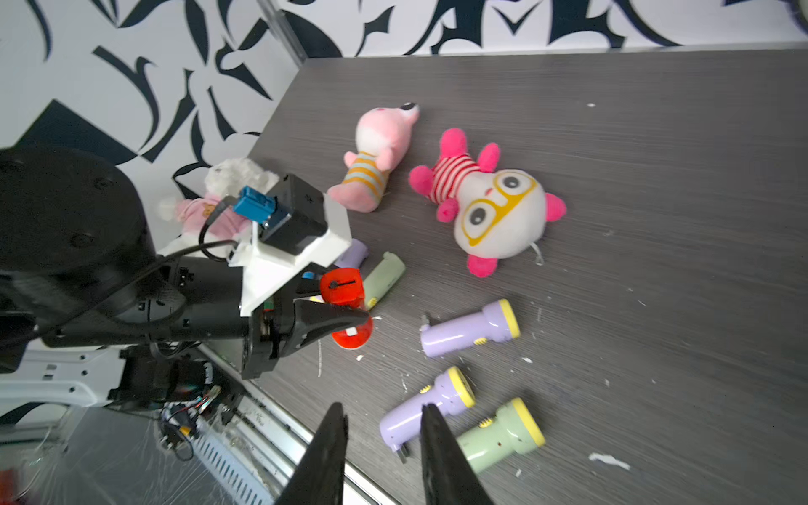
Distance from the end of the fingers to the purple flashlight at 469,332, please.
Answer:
About 0.272 metres.
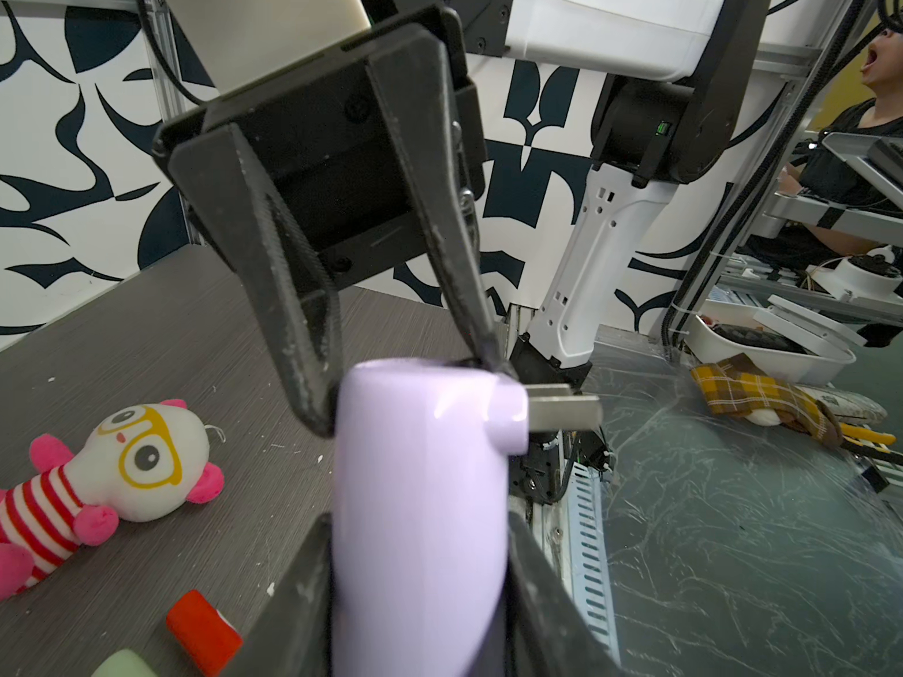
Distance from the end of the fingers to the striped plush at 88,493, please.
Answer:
About 0.398 metres.
